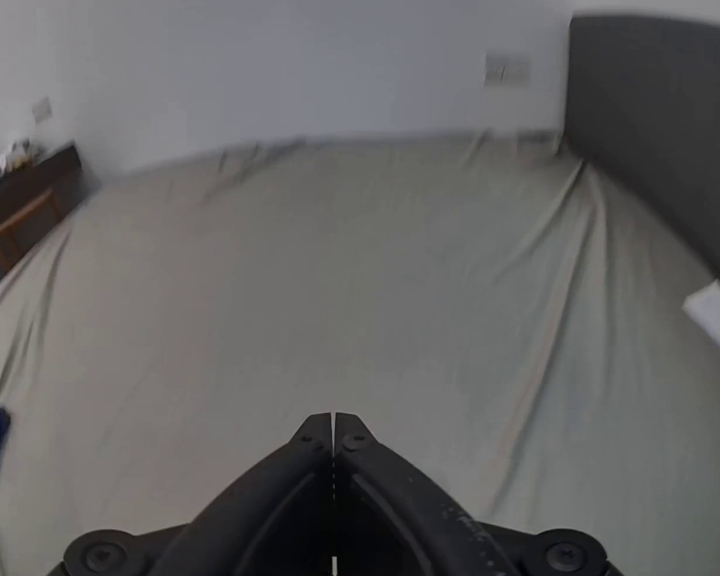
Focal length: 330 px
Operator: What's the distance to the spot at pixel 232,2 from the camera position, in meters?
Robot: 0.844 meters.
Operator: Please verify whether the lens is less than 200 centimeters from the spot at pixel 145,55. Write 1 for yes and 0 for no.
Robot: 1
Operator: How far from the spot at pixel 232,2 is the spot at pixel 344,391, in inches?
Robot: 51.7 inches.
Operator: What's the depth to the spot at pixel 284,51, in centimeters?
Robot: 98.3 centimeters.
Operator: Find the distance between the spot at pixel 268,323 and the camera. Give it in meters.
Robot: 0.487 meters.
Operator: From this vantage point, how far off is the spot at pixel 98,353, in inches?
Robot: 17.6 inches.
